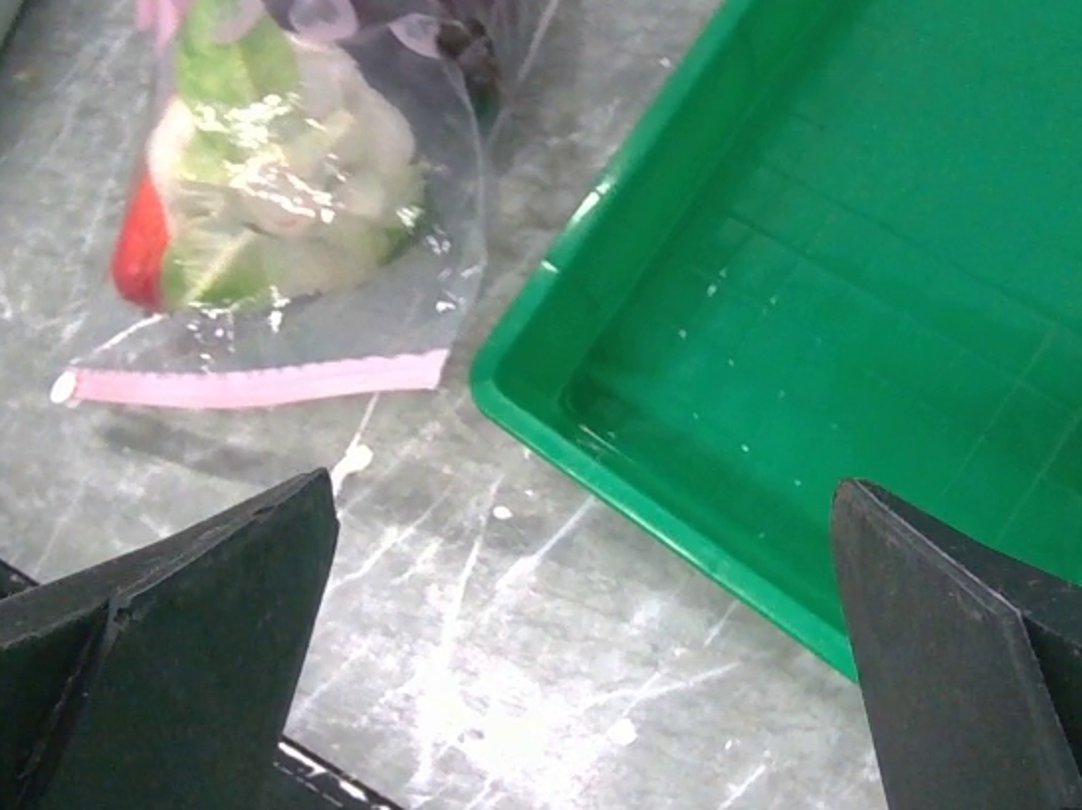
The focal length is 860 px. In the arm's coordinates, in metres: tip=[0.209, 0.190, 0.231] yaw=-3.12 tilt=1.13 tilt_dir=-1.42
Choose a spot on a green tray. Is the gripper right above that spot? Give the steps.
Green tray: pixel (999, 222)
Where the gripper would land: (730, 547)
Gap right in the picture ≈ 0.109 m
Gap up in the picture ≈ 0.135 m
Picture right, in the arm's axes = (cos(yaw), sin(yaw)) = (cos(-3.12), sin(-3.12)) = (-1.000, -0.022)
Picture up, in the arm's axes = (-sin(yaw), cos(yaw)) = (0.022, -1.000)
Move = gap right × picture right + gap up × picture up = 0.109 × (-1.000, -0.022) + 0.135 × (0.022, -1.000) = (-0.106, -0.137) m
New position = tip + move = (0.209, 0.190) + (-0.106, -0.137) = (0.103, 0.053) m
Length of the move = √((-0.106)² + (-0.137)²) = 0.173 m
Lined up (within 0.02 m)? 0.173 ≥ 0.02, so no
